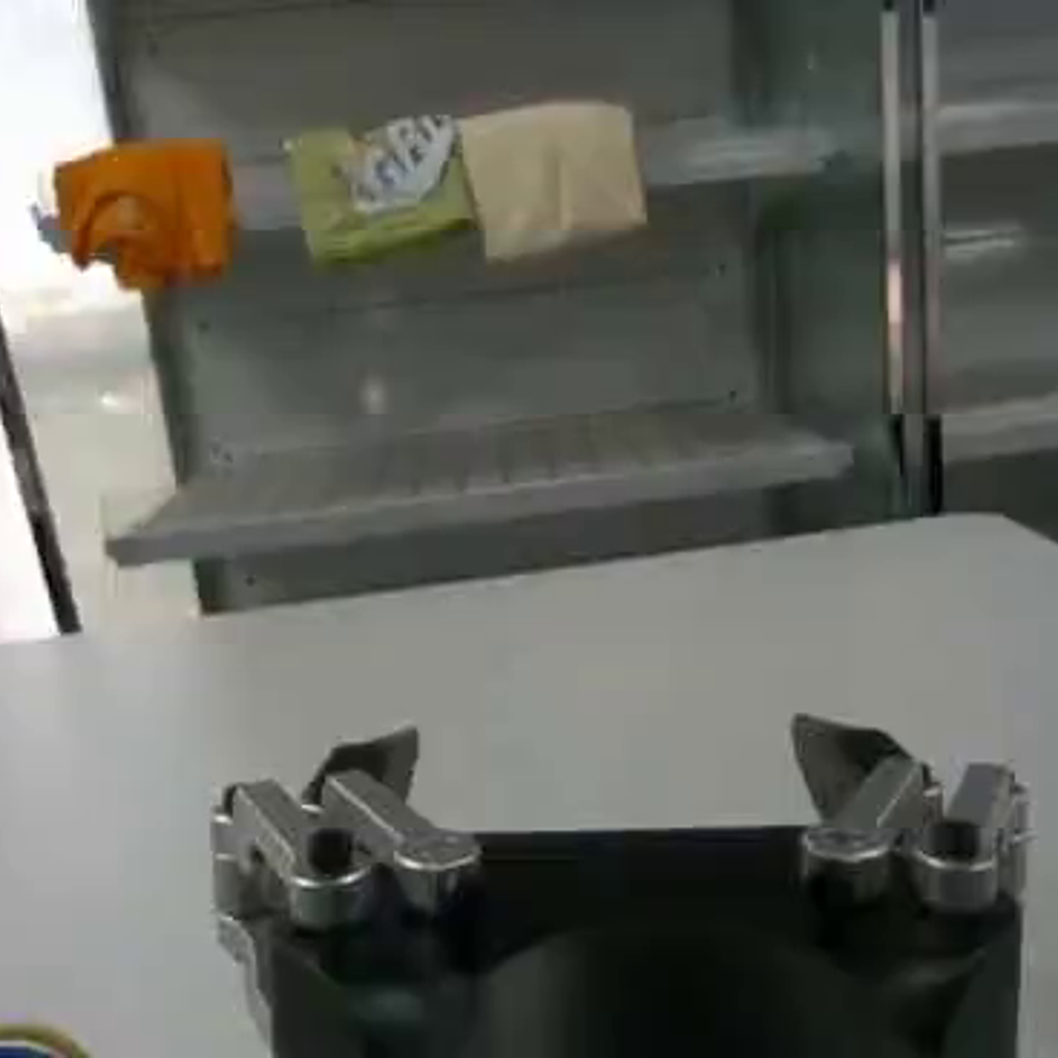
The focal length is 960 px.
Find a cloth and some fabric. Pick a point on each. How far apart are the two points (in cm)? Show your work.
Cloth: pixel (148, 194), depth ≈ 102.3 cm
Fabric: pixel (383, 185), depth ≈ 104.9 cm
Offset in the image plane ≈ 25.1 cm
Depth offset = 104.9 − 102.3 = 2.6 cm
Total distance = √(offset in the image plane² + depth offset²) = √(25.1² + 2.6²) = 25.2 cm
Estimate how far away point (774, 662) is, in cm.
45.4
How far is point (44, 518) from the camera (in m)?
1.02
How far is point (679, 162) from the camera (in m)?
1.08
